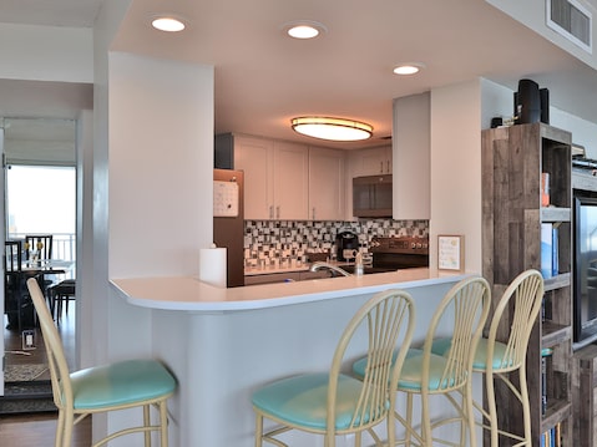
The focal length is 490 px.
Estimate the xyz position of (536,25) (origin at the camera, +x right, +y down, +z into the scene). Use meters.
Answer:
(1.01, -0.84, 2.05)

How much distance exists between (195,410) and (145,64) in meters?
1.57

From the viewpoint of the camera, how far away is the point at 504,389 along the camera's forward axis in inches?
103

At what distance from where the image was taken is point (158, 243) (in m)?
2.36

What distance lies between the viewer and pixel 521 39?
2.11 meters

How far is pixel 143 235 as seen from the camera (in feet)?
7.61

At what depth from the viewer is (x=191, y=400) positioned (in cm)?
185

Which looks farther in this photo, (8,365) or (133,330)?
(8,365)

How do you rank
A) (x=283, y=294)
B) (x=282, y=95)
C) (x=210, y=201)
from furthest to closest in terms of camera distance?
(x=282, y=95), (x=210, y=201), (x=283, y=294)

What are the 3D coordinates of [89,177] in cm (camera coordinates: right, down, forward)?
(-144, -32, 342)

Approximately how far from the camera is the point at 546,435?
2598 millimetres

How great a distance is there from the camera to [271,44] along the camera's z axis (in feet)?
7.20

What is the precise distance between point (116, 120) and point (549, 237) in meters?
2.29

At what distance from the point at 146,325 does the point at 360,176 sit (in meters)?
3.41

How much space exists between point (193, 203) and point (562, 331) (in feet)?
6.89

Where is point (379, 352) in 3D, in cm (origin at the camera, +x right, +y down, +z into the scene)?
(28, 44, 166)

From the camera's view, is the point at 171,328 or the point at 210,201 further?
the point at 210,201

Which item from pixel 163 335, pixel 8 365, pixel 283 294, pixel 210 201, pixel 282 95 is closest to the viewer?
pixel 283 294

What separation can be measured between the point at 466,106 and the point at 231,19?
1466 millimetres

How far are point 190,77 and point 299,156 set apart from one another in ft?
8.55

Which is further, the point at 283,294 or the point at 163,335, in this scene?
the point at 163,335

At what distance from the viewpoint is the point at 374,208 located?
5034 mm

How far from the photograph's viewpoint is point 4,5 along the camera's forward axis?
249 cm
